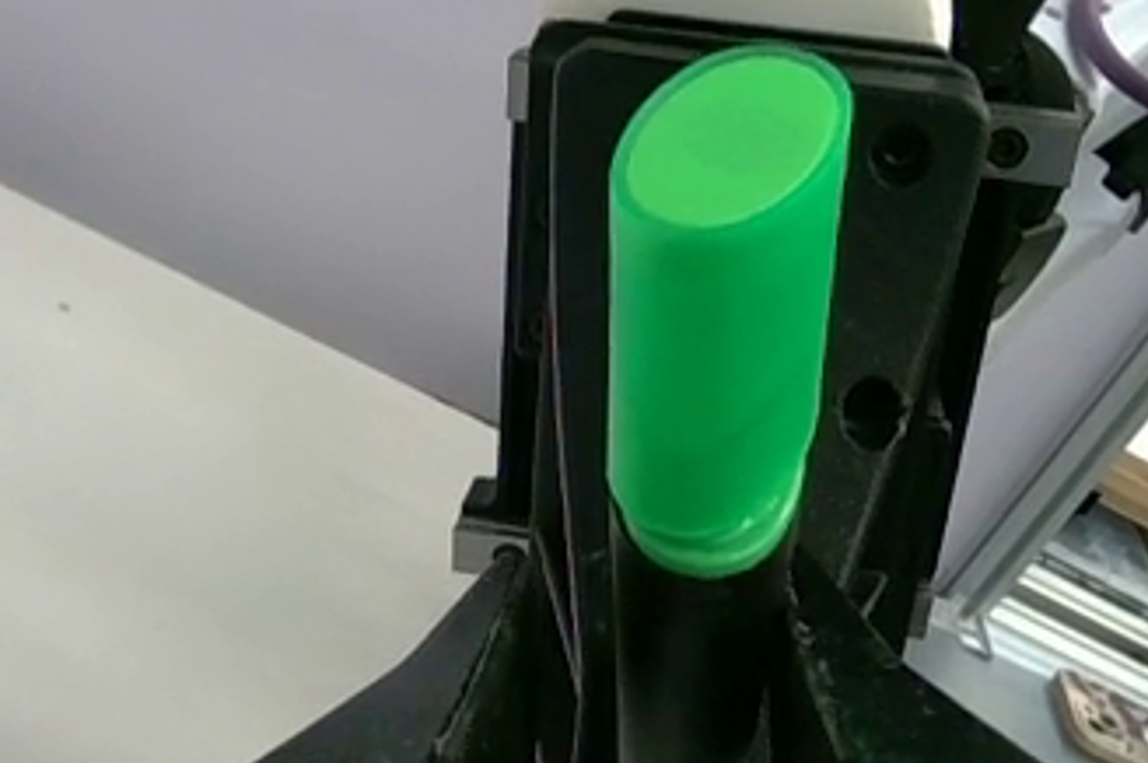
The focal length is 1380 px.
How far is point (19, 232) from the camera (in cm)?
72.9
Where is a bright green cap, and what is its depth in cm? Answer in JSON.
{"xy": [729, 159], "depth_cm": 10.1}
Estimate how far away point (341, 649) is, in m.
0.597
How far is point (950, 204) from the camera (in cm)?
17.2
